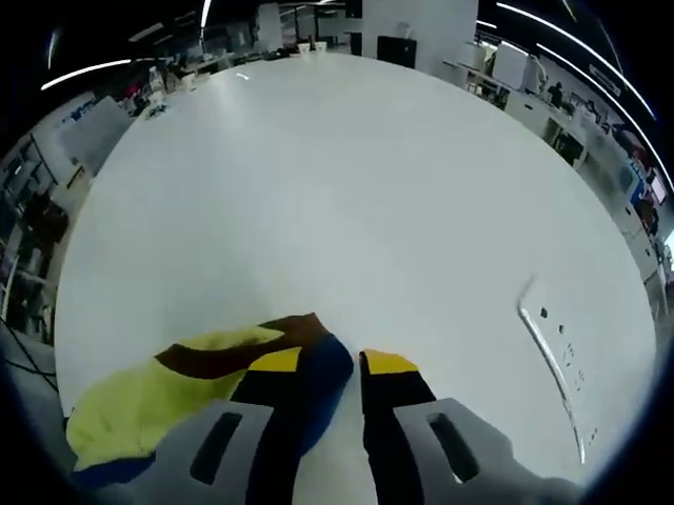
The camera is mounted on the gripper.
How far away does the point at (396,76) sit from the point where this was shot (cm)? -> Maybe 52 centimetres.
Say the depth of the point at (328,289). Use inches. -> The camera is 6 inches from the point at (328,289).
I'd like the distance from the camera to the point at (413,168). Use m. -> It's 0.24 metres away.
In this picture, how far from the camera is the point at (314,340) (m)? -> 0.12 metres or so.
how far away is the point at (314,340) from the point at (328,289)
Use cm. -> About 4 centimetres.
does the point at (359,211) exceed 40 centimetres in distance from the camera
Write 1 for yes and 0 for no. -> 0
